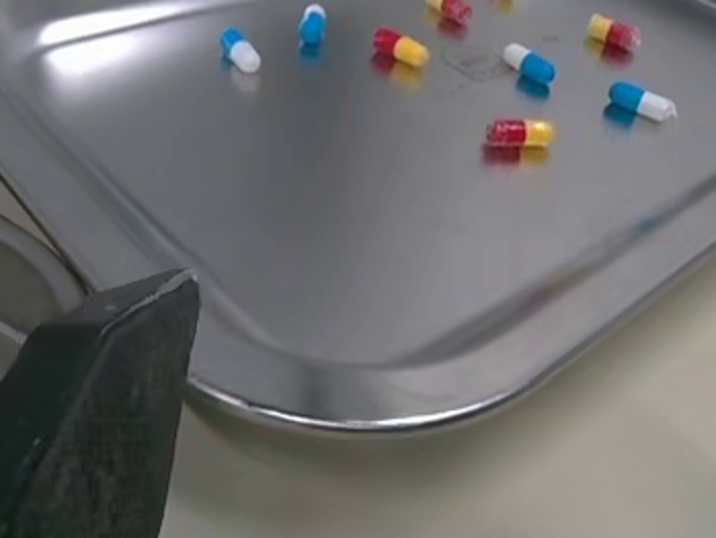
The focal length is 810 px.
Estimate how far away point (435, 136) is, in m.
0.23
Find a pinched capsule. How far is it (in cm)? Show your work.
Pixel: (520, 134)
Opposite edges: (487, 133), (554, 133)
Span in pixels = 554 - 487 = 67 px
Physical span ≈ 1.9 cm
Distance = focal length * physical span / span in pixels = 810 * 1.9 / 67 = 23.0 cm
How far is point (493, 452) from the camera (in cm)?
14.5
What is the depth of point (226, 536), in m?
0.13
